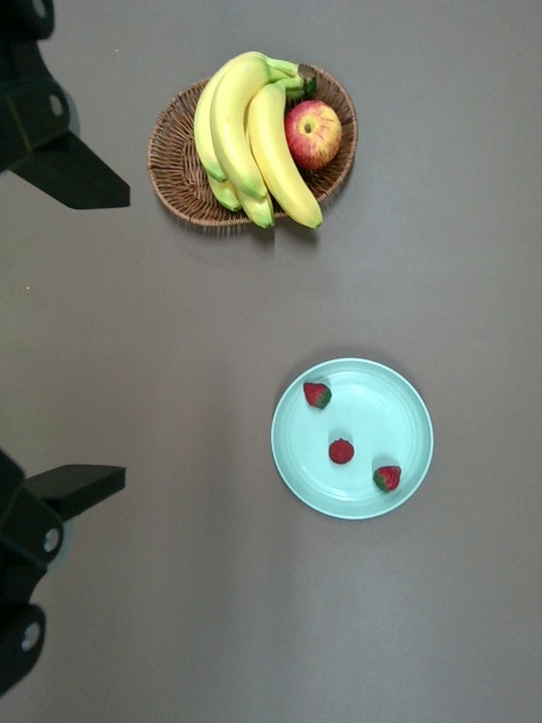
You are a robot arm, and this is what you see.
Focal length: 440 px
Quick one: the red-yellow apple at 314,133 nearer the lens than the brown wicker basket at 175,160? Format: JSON {"estimate": true}
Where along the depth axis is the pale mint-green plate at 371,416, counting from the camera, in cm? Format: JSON {"estimate_cm": 55.7}
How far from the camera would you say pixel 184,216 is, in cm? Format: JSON {"estimate_cm": 57.8}
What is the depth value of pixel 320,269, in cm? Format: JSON {"estimate_cm": 58.0}
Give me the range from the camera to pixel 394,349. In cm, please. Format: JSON {"estimate_cm": 56.1}
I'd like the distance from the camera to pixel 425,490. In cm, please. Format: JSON {"estimate_cm": 54.9}
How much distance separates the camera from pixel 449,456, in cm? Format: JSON {"estimate_cm": 54.5}
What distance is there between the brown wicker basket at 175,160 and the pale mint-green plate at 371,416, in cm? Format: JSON {"estimate_cm": 43.8}
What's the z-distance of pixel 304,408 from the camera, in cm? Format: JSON {"estimate_cm": 57.1}
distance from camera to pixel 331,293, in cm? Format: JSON {"estimate_cm": 57.7}
